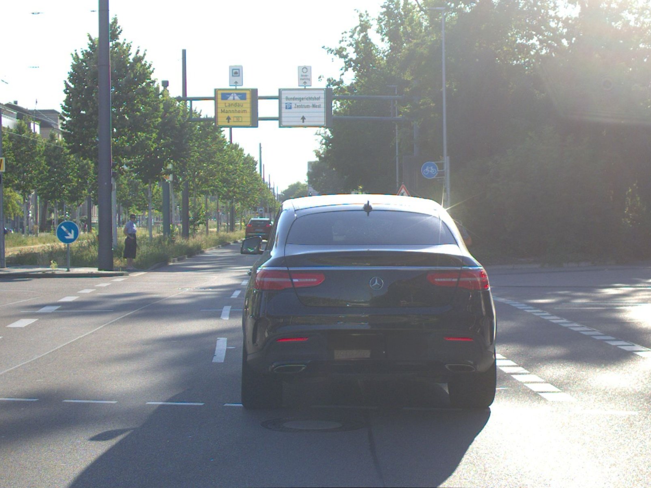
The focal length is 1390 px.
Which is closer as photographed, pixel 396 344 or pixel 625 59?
pixel 396 344

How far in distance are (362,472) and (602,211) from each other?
3716 centimetres

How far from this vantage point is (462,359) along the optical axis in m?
9.90

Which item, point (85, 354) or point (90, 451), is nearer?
point (90, 451)

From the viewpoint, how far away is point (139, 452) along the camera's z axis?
921 cm

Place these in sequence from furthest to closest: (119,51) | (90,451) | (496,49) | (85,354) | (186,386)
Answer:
(496,49) > (119,51) > (85,354) > (186,386) > (90,451)

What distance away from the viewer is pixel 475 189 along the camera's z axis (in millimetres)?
45865

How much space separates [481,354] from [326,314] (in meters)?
1.16

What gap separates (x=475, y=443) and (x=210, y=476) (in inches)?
82.7

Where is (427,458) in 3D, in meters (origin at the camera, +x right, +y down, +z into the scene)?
(0.67, 1.40, 9.13)

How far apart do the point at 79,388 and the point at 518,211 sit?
3302 cm

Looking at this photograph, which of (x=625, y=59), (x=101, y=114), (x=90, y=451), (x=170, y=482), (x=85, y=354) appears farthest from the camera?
(x=625, y=59)

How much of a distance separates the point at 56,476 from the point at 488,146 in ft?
142

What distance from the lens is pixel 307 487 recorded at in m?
8.21

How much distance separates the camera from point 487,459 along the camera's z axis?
9063mm

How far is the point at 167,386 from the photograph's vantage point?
1273 cm

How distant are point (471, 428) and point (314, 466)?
64.9 inches

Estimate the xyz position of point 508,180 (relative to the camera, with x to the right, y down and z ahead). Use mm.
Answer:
(5976, -2053, 45458)

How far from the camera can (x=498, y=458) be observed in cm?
912

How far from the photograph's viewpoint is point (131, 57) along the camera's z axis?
4549 cm

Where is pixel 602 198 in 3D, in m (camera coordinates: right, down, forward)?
(8.90, -1.45, 44.60)

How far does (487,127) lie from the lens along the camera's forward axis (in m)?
51.0

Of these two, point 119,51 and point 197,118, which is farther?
point 197,118
